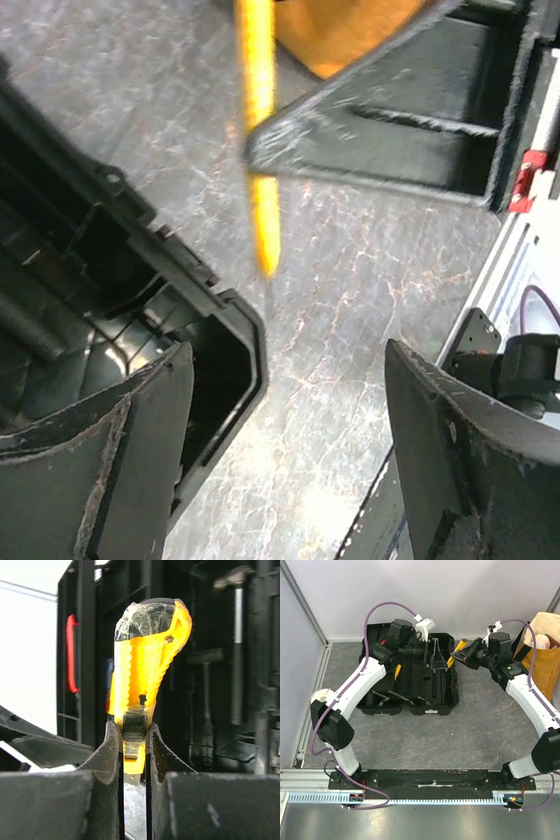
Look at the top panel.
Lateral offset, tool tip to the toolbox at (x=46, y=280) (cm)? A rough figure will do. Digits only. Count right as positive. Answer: -19
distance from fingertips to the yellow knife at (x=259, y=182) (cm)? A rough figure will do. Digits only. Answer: 6
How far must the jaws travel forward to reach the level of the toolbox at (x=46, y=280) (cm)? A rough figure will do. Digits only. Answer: 16
